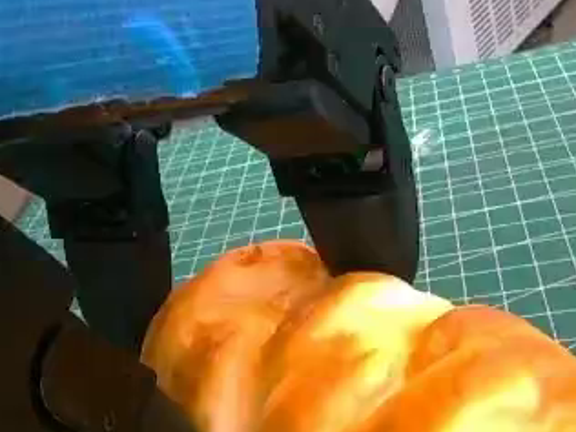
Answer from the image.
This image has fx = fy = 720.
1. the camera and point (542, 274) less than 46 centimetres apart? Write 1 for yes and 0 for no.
1
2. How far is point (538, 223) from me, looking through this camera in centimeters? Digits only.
21.2
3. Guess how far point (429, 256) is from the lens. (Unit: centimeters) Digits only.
21.5
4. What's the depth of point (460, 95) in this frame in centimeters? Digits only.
28.9
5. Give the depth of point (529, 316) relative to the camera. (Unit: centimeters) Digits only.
18.4
